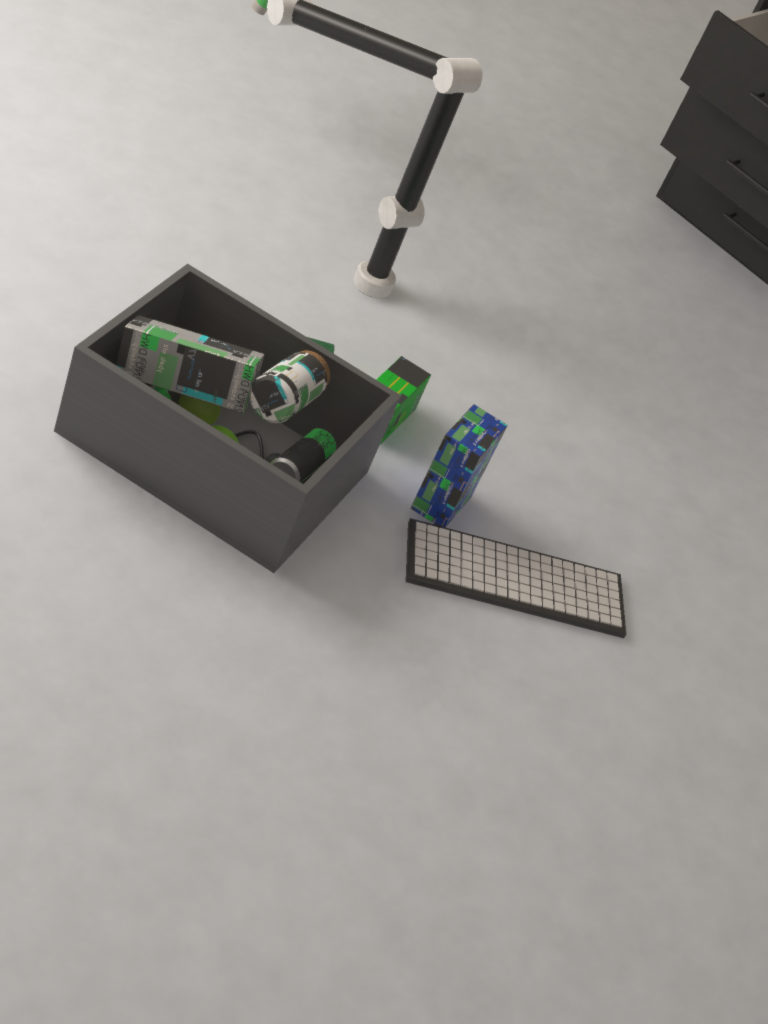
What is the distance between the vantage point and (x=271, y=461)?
245.7 centimetres

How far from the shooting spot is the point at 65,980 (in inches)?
71.16

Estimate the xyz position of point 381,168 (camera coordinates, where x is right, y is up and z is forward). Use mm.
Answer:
(-5, 689, 3216)

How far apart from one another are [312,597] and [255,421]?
36.4 centimetres

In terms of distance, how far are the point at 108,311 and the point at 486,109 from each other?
1.246 metres

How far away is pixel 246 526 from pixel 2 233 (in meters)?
0.754

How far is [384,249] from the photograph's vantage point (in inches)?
111.96

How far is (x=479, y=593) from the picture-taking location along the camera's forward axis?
7.993 feet

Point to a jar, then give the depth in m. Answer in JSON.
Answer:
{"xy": [289, 386], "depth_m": 2.327}

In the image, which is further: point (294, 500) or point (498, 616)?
point (498, 616)

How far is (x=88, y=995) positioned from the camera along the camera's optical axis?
71.02 inches

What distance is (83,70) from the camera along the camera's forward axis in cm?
311.6

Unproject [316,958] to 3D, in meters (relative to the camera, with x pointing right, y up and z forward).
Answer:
(-0.081, -0.537, 1.929)

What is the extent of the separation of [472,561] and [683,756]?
17.04 inches

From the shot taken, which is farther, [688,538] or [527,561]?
[688,538]

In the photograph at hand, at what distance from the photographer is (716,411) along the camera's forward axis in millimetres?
3000

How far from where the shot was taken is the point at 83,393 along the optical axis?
2.334 metres

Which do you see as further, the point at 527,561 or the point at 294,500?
the point at 527,561

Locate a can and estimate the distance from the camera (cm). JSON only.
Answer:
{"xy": [306, 455], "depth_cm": 240.1}
